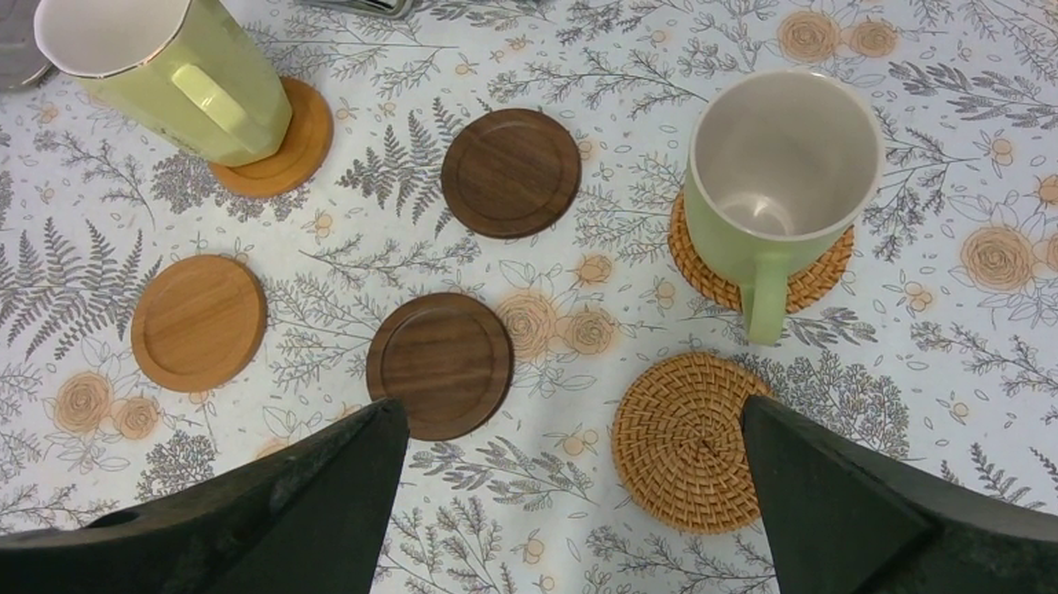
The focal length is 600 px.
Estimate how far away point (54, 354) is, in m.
0.390
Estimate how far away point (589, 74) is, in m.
0.396
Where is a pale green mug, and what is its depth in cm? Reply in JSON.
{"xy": [783, 175], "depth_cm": 31.7}
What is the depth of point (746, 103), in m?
0.271
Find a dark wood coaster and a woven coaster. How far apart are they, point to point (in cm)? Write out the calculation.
Dark wood coaster: at (439, 351), depth ≈ 35.7 cm
Woven coaster: at (678, 446), depth ≈ 33.1 cm
Difference in the image plane ≈ 14.8 cm
Depth difference = 35.7 - 33.1 = 2.6 cm
Distance = sqrt(difference in the image plane^2 + depth difference^2) = sqrt(14.8^2 + 2.6^2) = 15.0 cm
